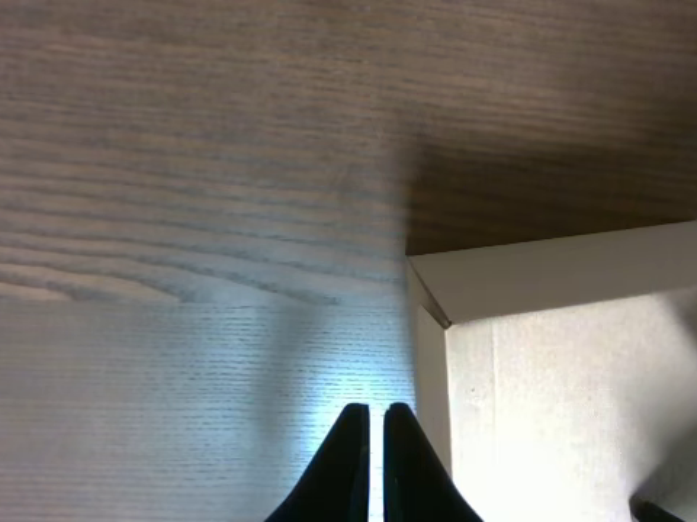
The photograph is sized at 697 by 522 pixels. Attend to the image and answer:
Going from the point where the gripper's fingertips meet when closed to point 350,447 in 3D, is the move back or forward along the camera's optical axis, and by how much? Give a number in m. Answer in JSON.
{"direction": "back", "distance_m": 0.022}

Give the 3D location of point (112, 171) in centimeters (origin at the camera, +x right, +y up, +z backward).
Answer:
(-12.7, 4.8, -26.1)

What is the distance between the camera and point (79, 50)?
24.4 cm

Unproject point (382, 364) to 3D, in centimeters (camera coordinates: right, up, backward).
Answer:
(2.2, -6.7, -30.3)

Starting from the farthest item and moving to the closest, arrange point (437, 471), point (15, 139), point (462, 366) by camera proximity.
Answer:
point (15, 139)
point (462, 366)
point (437, 471)

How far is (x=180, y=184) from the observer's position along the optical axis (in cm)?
26.5

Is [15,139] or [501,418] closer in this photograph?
[501,418]

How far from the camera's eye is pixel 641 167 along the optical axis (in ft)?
0.908

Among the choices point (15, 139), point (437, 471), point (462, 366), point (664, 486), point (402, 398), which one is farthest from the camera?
point (402, 398)

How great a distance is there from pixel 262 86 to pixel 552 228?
0.189 metres

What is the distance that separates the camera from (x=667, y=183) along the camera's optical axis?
281 mm

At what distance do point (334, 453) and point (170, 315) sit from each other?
0.238 meters

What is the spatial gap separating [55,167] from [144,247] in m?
0.060

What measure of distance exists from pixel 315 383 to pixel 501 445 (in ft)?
0.449

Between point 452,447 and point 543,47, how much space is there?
0.216 metres

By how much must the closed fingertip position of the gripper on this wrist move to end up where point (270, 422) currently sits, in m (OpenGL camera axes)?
(-0.055, -0.072, -0.215)

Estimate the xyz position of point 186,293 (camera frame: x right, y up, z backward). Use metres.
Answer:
(-0.095, -0.019, -0.282)

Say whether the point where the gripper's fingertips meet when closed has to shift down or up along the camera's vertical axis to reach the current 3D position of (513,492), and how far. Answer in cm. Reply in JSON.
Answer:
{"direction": "down", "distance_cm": 6.9}

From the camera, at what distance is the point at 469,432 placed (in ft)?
0.629

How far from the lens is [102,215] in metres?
0.267

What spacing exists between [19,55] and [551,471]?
32.6 cm

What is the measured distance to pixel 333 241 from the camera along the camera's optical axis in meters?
0.279

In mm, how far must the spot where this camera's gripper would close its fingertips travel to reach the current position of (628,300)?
145

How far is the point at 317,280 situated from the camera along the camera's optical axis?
0.935 feet

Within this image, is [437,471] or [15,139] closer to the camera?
[437,471]

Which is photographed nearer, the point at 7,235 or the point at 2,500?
the point at 7,235

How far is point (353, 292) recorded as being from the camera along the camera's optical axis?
28.8 centimetres
